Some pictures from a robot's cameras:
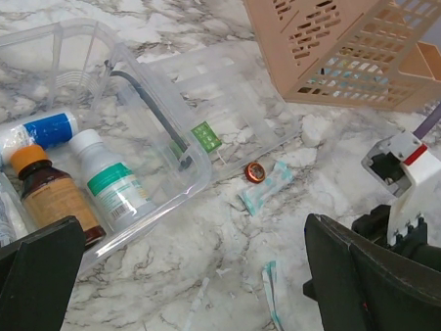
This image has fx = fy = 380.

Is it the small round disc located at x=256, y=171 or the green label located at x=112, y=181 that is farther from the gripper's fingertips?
The small round disc

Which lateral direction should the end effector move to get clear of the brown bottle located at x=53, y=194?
Right

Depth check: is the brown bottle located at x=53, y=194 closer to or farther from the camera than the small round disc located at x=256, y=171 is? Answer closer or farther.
Closer

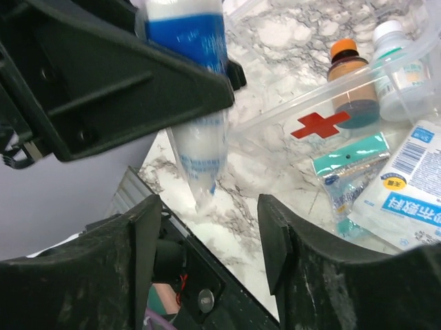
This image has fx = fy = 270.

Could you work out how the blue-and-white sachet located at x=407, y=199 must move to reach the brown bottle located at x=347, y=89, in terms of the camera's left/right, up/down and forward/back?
2.5 in to the left / 3.4 in up / 1.0 in back

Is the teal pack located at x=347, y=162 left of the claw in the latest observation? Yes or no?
No

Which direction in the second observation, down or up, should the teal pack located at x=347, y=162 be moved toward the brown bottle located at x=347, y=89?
Up

